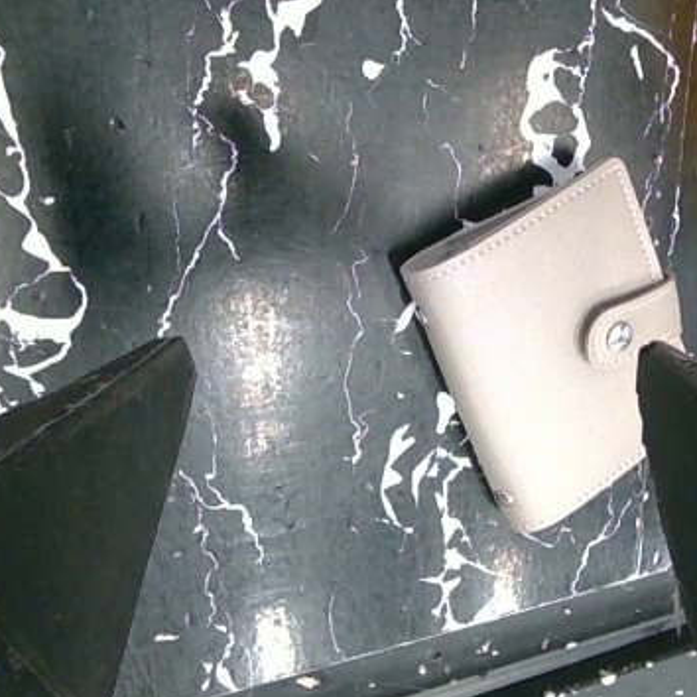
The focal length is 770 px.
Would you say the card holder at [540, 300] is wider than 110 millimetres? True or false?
False.
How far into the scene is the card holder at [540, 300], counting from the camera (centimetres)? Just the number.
23.4
